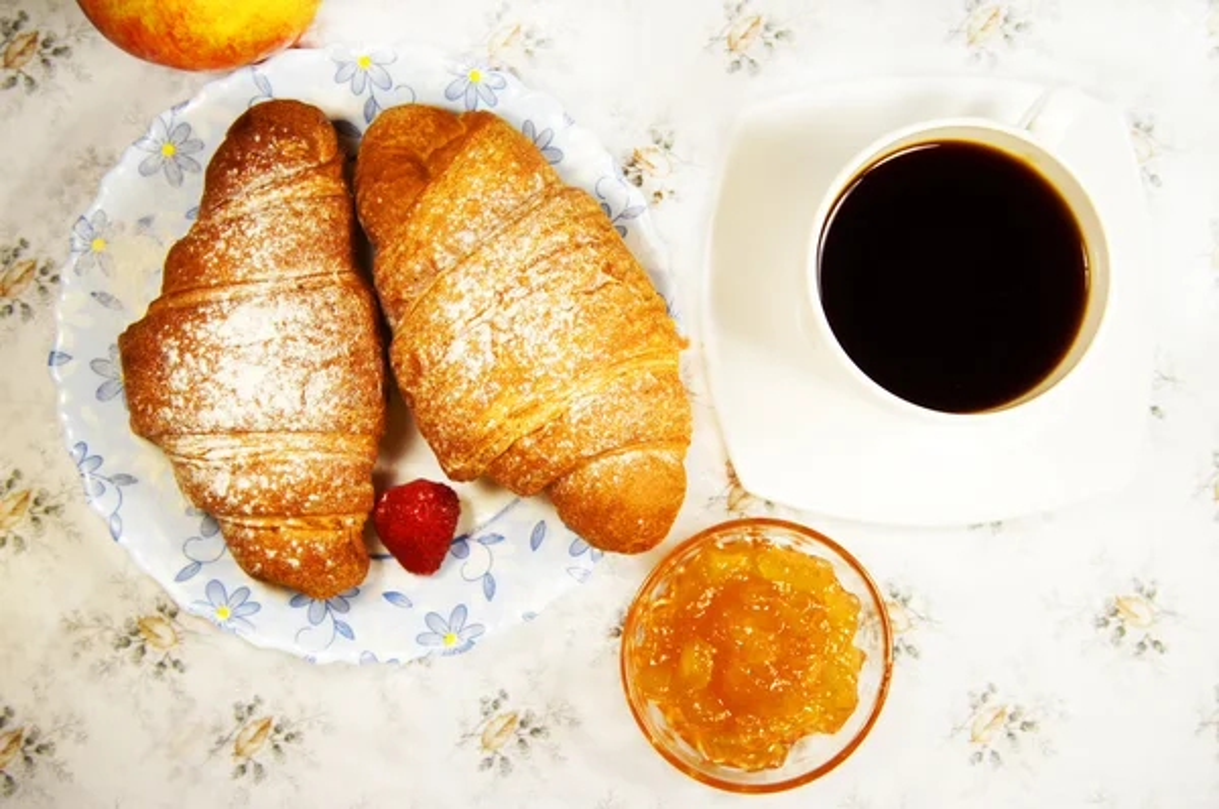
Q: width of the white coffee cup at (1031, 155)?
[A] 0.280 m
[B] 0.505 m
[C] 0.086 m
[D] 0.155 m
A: C
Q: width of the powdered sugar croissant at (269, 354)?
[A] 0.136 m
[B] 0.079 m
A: B
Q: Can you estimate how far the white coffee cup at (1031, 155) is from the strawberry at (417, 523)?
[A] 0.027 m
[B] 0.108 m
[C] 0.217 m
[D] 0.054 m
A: C
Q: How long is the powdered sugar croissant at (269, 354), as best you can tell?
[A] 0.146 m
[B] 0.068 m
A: A
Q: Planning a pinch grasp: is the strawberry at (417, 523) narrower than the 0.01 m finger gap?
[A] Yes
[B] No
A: B
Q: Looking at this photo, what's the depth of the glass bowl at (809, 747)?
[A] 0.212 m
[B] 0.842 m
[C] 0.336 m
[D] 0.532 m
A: D
